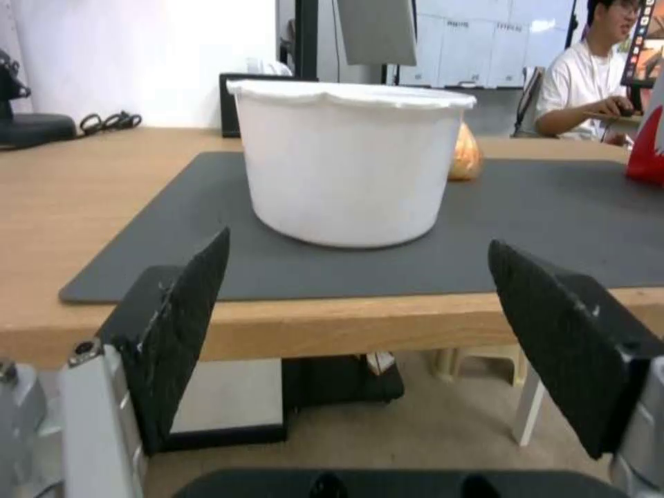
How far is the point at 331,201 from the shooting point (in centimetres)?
26.9

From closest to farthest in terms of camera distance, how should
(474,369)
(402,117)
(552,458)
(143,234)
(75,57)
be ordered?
(402,117)
(143,234)
(75,57)
(552,458)
(474,369)

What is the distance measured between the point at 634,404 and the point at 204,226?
315 mm

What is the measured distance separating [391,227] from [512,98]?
3474mm

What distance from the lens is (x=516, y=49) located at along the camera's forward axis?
286.7cm

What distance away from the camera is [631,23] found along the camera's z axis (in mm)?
1773

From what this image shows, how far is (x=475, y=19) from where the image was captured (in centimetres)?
275.5

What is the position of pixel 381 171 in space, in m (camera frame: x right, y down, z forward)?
(0.039, -0.046, 0.262)

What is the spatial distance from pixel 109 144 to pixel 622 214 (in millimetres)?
805

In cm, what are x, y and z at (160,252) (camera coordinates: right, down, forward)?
(-14.1, 0.1, 27.8)

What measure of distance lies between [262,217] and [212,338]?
111 mm

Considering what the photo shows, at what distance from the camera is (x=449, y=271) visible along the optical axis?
0.280 meters

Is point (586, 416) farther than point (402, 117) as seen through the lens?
No

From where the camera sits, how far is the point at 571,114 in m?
1.719

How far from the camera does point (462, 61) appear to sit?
2.835 meters

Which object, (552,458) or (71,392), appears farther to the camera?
(552,458)

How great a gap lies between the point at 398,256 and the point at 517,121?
2.261 m

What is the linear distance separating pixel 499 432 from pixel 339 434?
0.559m

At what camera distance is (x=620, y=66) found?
6.251 ft

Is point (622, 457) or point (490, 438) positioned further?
point (490, 438)

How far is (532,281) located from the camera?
102 millimetres

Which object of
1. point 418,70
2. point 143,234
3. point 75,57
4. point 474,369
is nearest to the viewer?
point 143,234

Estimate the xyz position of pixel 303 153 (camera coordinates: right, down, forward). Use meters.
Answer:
(-0.021, -0.056, 0.257)
